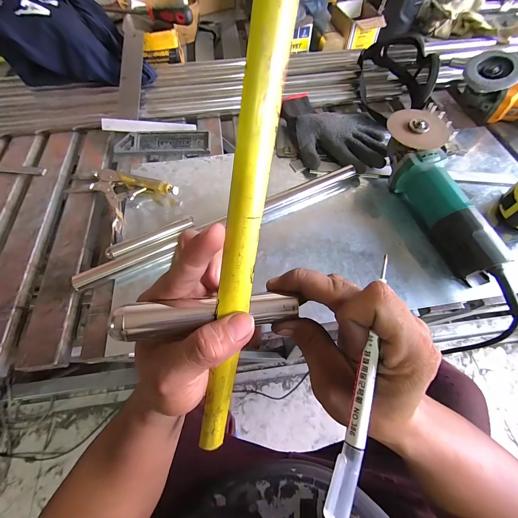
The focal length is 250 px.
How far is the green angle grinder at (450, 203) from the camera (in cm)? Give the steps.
Opposite edges: (398, 111), (480, 284)
Real span ≈ 28.9 cm
Span in pixels = √((480 − 398)² + (284 − 111)²) = 191 px
Depth = focal length × real span ÷ span in pixels = 250 × 28.9 ÷ 191 = 37.8 cm
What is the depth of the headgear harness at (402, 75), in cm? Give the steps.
Opposite edges: (384, 41), (384, 125)
Real span ≈ 17.4 cm
Span in pixels = 125 − 41 = 84 px
Depth = focal length × real span ÷ span in pixels = 250 × 17.4 ÷ 84 = 51.8 cm
